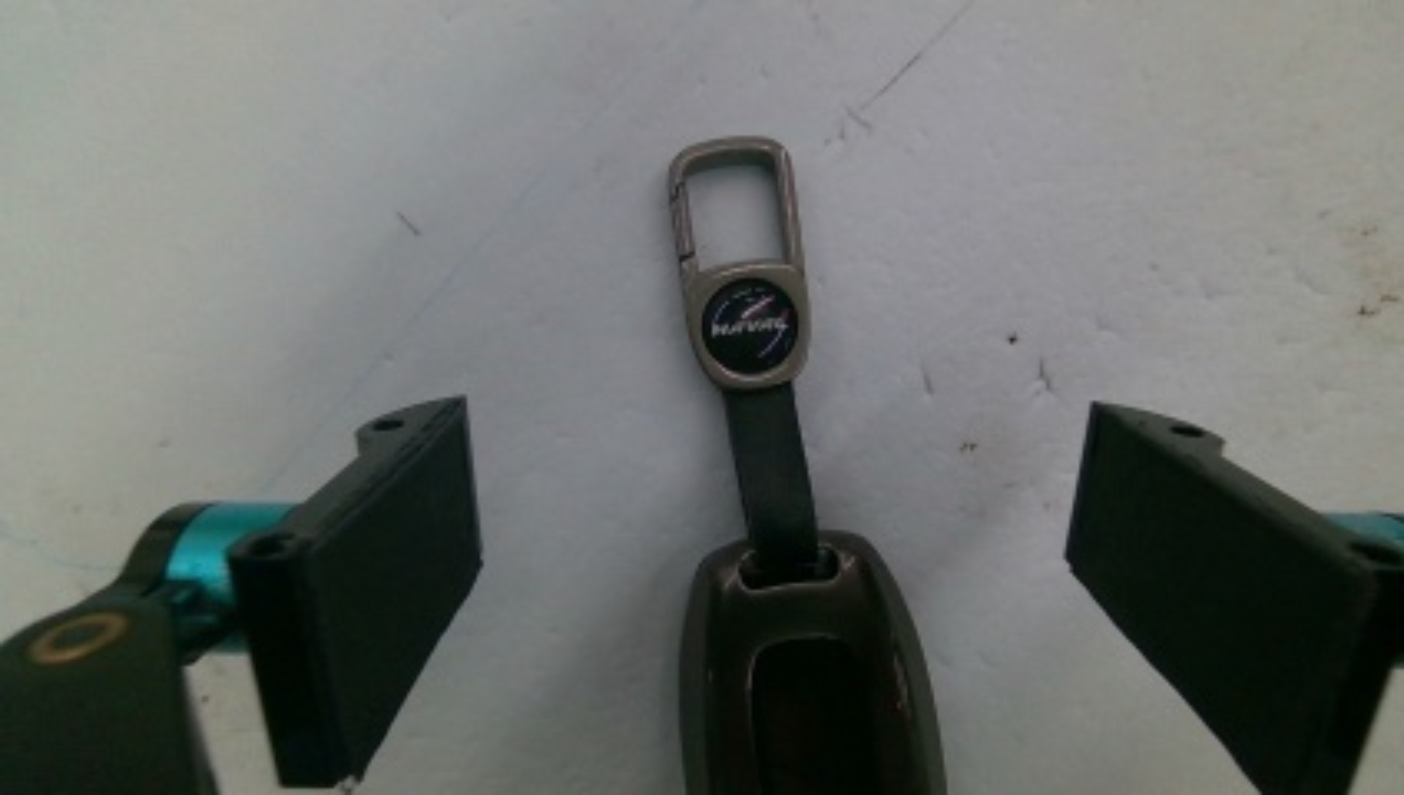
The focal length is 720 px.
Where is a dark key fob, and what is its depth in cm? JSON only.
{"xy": [812, 660], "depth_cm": 11.0}
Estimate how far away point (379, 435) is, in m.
0.088
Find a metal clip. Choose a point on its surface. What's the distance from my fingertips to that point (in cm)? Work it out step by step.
Where the fingertips would meet: at (763, 445), depth ~ 11.4 cm
Metal clip: at (740, 200), depth ~ 12.6 cm
Forward = object depth - fingertip depth = 12.6 - 11.4 = 1.2 cm
Right of the fingertips ~ -0.3 cm
Down from the fingertips ~ -4.2 cm
Total distance = sqrt(forward**2 + right**2 + down**2) = sqrt(1.2**2 + (-0.3)**2 + (-4.2)**2) = 4.4 cm
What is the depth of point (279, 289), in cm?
12.8
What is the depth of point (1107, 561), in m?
0.089
